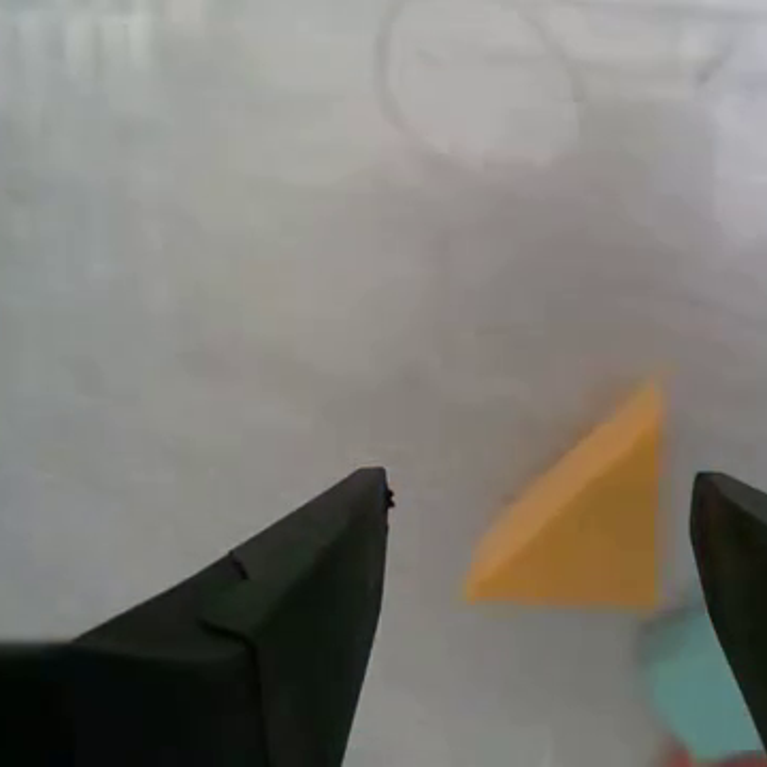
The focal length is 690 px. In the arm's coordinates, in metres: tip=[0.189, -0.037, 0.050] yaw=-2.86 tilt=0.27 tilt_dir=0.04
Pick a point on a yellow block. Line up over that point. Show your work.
Yellow block: at (565, 552)
Where the gripper would land: (591, 387)
Gap right in the image ≈ 0.000 m
Gap up in the image ≈ -0.026 m
Image right, in the arm's axes = (cos(yaw), sin(yaw)) = (cos(-2.86), sin(-2.86)) = (-0.961, -0.278)
Image up, in the arm's axes = (-sin(yaw), cos(yaw)) = (0.278, -0.961)
Move = gap right × image right + gap up × image up = 0.000 × (-0.961, -0.278) + (-0.026) × (0.278, -0.961) = (-0.007, 0.025) m
New position = tip + move = (0.189, -0.037) + (-0.007, 0.025) = (0.182, -0.012) m
Length of the move = √((-0.007)² + 0.025²) = 0.026 m
Lined up to begin with (within 0.02 m)? 0.026 ≥ 0.02, so no
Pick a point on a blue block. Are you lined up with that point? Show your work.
Blue block: at (684, 667)
Where the gripper would land: (591, 387)
Gap right in the image ≈ 0.027 m
Gap up in the image ≈ -0.064 m
Image right, in the arm's axes = (cos(yaw), sin(yaw)) = (cos(-2.86), sin(-2.86)) = (-0.961, -0.278)
Image up, in the arm's axes = (-sin(yaw), cos(yaw)) = (0.278, -0.961)
Move = gap right × image right + gap up × image up = 0.027 × (-0.961, -0.278) + (-0.064) × (0.278, -0.961) = (-0.044, 0.054) m
New position = tip + move = (0.189, -0.037) + (-0.044, 0.054) = (0.145, 0.017) m
Length of the move = √((-0.044)² + 0.054²) = 0.070 m
Lined up (within 0.02 m)? 0.070 ≥ 0.02, so no
